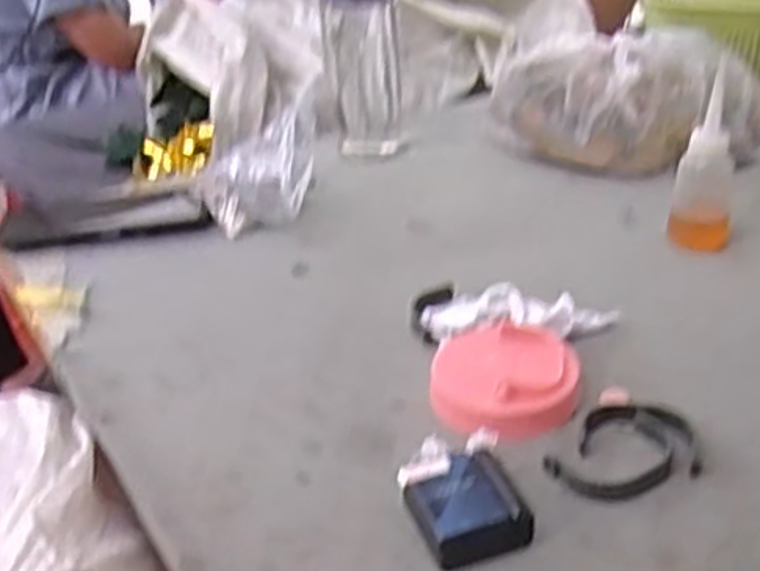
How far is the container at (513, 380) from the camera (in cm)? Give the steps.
Endpoints: (428, 380), (580, 380)
Real size ≈ 9.7 cm
Size in pixels = 580 - 428 = 152 px
Focal length ≈ 970 px
Depth = focal length * real size / size in pixels = 970 * 9.7 / 152 = 61.9 cm
